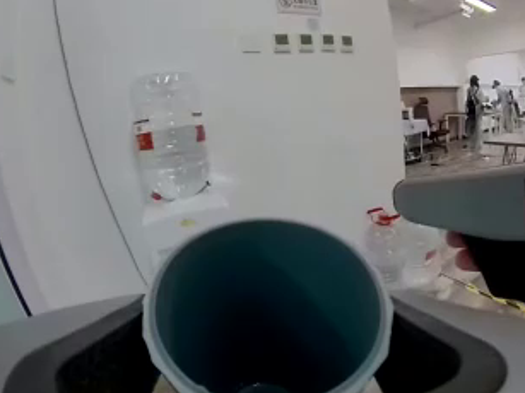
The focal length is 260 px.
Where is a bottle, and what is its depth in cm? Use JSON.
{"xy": [170, 134], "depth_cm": 84.2}
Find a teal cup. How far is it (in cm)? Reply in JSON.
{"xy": [269, 322], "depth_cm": 10.5}
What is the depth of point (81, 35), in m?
0.873
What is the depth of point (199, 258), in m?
0.092
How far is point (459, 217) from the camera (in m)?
0.118
